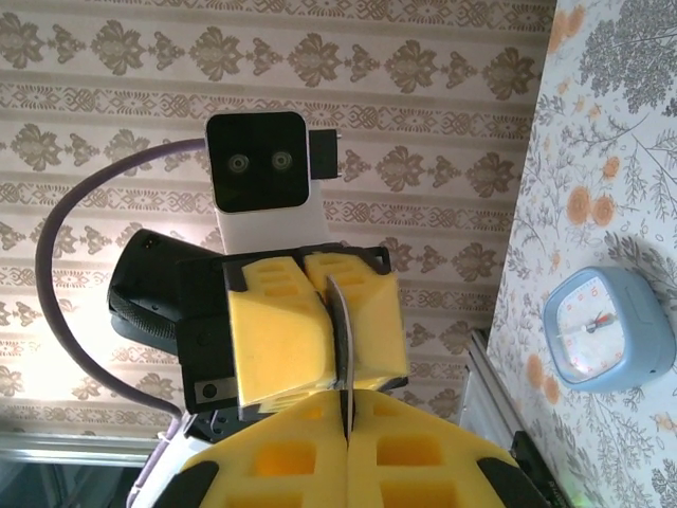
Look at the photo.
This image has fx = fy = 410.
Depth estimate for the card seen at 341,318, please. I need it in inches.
4.2 in, roughly.
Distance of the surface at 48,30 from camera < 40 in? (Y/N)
Y
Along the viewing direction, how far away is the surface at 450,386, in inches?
29.7 in, roughly.
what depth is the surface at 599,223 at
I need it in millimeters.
Looks like 385 mm.
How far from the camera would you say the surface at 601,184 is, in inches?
Its depth is about 15.1 in.
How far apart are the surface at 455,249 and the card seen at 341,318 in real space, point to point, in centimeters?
Looks like 58.5 cm.
